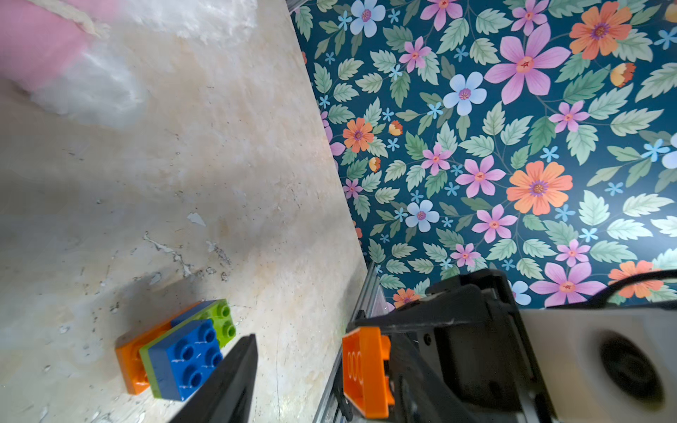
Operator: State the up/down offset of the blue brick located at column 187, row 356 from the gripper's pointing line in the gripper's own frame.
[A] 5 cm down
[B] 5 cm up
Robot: [A] 5 cm down
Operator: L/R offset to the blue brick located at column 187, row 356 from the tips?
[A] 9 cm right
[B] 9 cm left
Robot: [B] 9 cm left
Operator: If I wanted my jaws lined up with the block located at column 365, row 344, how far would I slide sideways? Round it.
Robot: 2 cm right
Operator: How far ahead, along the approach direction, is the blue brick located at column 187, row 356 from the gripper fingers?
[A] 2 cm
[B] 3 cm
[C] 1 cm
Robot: [B] 3 cm
